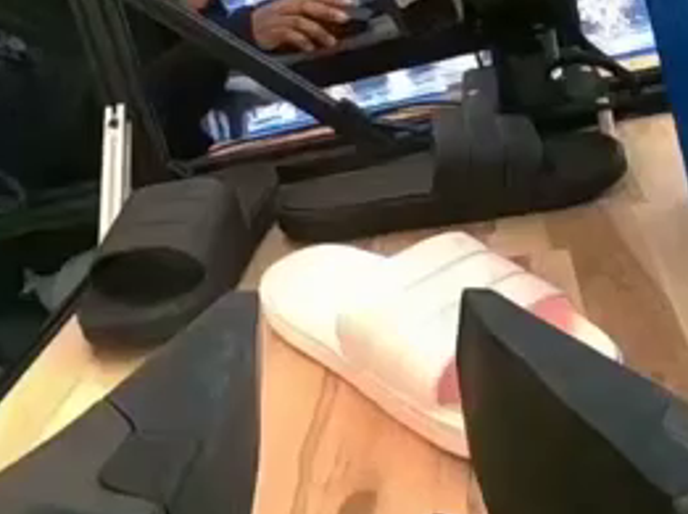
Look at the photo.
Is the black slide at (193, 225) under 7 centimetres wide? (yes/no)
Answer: No.
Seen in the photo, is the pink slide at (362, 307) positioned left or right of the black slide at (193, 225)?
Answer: Right.
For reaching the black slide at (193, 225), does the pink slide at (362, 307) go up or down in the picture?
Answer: Up.
